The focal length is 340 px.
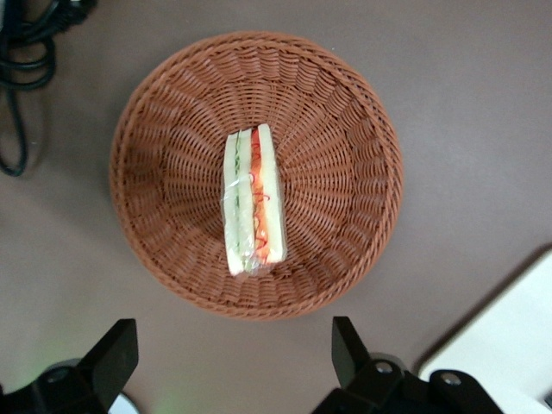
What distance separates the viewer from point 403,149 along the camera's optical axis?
1.221ft

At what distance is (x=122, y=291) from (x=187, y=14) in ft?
1.110

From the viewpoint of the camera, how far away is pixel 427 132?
0.367 metres

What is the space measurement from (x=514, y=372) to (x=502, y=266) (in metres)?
0.155

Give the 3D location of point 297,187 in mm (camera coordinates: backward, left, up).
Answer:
(-368, -21, 26)

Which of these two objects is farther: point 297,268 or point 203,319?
point 203,319

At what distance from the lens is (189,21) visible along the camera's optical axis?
346mm

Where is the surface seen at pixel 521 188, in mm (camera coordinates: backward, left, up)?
(-380, -278, 26)

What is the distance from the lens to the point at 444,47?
344 mm

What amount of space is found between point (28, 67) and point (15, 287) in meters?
0.275

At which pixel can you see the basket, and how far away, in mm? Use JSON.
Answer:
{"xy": [345, 137], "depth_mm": 359}

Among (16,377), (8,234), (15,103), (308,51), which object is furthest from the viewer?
(16,377)

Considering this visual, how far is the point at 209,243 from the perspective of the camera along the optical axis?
394 mm

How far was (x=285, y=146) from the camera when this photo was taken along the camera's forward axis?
35.6cm

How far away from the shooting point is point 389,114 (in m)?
0.363

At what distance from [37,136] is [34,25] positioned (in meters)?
0.115

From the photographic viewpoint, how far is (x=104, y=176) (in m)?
0.392

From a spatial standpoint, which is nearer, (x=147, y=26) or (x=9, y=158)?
(x=147, y=26)
